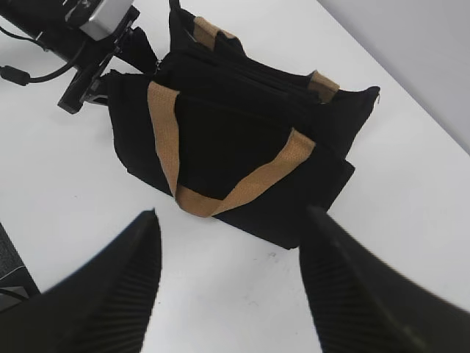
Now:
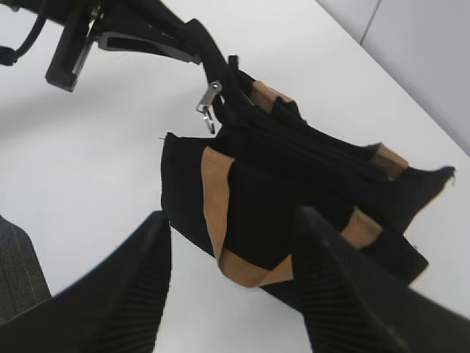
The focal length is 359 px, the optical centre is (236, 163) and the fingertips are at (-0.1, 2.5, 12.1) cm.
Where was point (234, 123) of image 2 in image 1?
[176, 56]
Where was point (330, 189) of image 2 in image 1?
[270, 114]
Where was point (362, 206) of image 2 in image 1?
[298, 126]
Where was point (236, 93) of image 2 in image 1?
[181, 32]
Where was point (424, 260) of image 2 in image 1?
[351, 167]
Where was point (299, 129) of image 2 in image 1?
[241, 61]
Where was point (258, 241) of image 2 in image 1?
[209, 173]
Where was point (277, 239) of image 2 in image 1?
[226, 169]
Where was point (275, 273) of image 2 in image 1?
[226, 202]
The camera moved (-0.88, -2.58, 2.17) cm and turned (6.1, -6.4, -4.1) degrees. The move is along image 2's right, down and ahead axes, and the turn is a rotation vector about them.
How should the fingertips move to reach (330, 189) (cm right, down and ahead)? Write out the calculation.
Match in image 1: (270, 114)
Lens distortion: small
Corrected for the turn = (270, 114) rotated by (-6.1, 6.4, 4.1) degrees = (313, 156)
Shift in y = 156 - 189 = -33 px
Pixels from centre = 156 - 163 = -7 px
Depth = (focal length * move down - pixels from centre * move ahead) / shift = (359 * (-2.58) - (-7) * 2.17) / (-33) = (-926.22 - (-15.19)) / (-33) = -911.03 / (-33) = 27.6 cm
Right of the camera = (x - centre x) * depth / focal length = (330 - 236) * 27.6 / 359 = 7.2 cm
Down from the camera = (y - centre y) * depth / focal length = (189 - 163) * 27.6 / 359 = 2.0 cm
Offset = (right, down, depth) - fingertips = (7.2, 2.0, 27.6) - (-0.1, 2.5, 12.1) = (7.3, -0.5, 15.5) cm
Between the fingers? no
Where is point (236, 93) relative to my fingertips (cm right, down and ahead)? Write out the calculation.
Match in image 1: (181, 32)
Lens distortion: small, but the point shifts too little to triangulate reliably
Depth ≈ 31.5 cm
Right of the camera = (x - centre x) * depth / focal length = (236 - 236) * 31.5 / 359 = 0.0 cm
Down from the camera = (y - centre y) * depth / focal length = (93 - 163) * 31.5 / 359 = -6.1 cm
Offset = (right, down, depth) - fingertips = (0.0, -6.1, 31.5) - (-0.1, 2.5, 12.1) = (0.1, -8.6, 19.4) cm
Between the fingers? no
